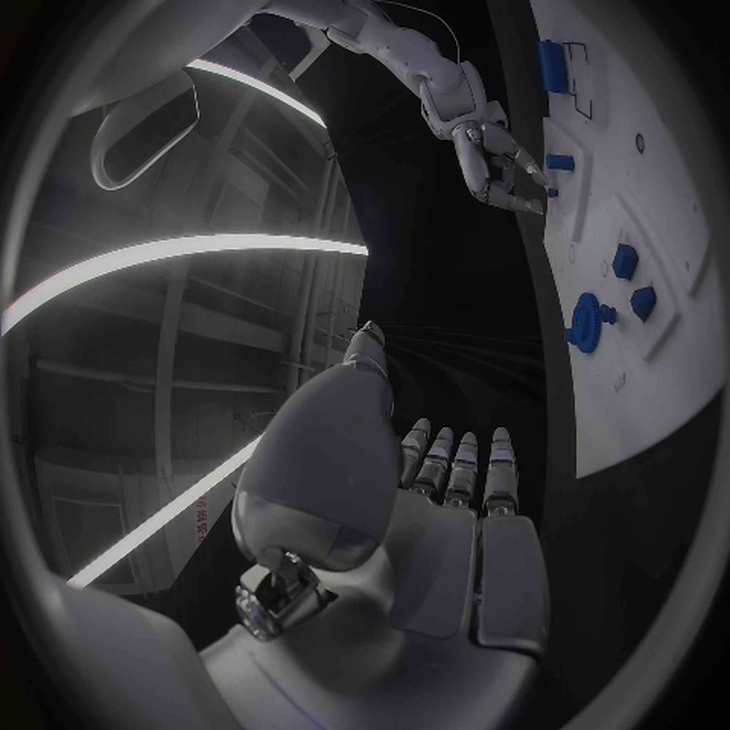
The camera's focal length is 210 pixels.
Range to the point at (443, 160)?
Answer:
about 0.942 metres
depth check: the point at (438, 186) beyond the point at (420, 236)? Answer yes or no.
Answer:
no
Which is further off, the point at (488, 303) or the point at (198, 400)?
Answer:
the point at (198, 400)
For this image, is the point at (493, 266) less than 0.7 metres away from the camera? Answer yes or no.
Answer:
no
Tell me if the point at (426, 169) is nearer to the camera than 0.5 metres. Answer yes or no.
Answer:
no
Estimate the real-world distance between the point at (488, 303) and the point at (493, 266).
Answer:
about 0.181 metres
